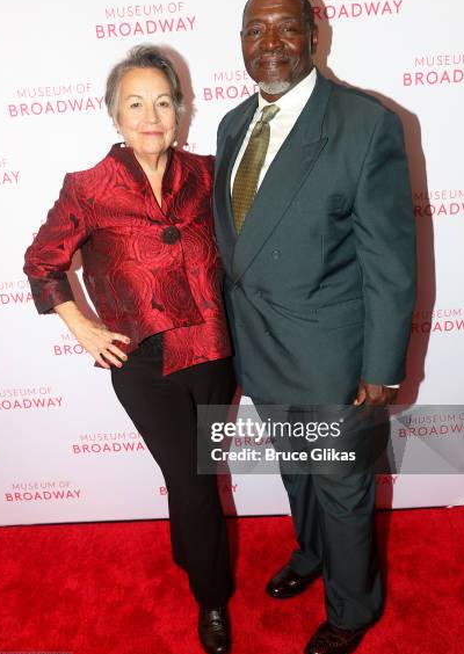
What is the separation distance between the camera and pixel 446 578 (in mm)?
2327

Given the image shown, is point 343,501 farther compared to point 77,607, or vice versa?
point 77,607

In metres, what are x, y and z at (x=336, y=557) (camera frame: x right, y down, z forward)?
(0.34, 0.75, 1.95)

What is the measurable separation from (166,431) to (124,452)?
93 cm

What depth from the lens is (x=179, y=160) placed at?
1.91 meters

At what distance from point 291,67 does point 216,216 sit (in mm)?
470

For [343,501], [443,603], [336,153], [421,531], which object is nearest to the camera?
[336,153]

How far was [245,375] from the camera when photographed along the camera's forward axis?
6.45 feet

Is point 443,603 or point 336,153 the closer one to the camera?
point 336,153

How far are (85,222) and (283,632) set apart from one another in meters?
1.60

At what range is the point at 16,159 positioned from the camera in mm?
2244

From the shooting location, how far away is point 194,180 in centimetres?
190

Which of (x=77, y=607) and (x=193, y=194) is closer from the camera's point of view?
(x=193, y=194)

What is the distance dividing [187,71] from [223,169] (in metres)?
0.53

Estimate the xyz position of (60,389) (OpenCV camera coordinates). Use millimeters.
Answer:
(-752, 273, 2624)

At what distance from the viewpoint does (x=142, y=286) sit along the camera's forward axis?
1804mm

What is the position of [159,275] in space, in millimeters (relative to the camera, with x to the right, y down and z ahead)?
(-218, -156, 1793)

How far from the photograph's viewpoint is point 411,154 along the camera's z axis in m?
2.21

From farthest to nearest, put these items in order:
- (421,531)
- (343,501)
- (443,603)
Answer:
(421,531), (443,603), (343,501)

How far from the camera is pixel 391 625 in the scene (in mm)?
2135

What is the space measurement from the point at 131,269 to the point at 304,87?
0.73 metres

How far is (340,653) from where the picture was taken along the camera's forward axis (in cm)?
202

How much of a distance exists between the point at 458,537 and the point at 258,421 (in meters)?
0.99
